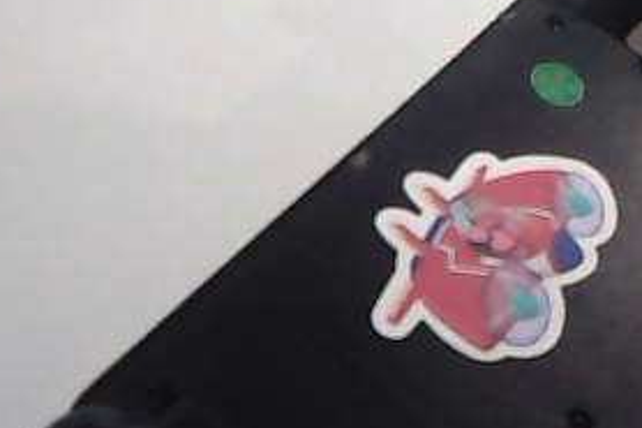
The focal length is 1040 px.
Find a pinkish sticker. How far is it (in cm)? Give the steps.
Position in the image: (488, 253)
Opposite edges: (396, 253), (597, 263)
Span in the image = sqrt((597 - 396)**2 + (263 - 253)**2) = 201 px
Physical span ~ 3.6 cm
Depth = focal length * physical span / span in the image = 1040 * 3.6 / 201 = 18.6 cm
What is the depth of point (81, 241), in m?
0.182
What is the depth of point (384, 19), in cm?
23.1
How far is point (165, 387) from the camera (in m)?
0.147
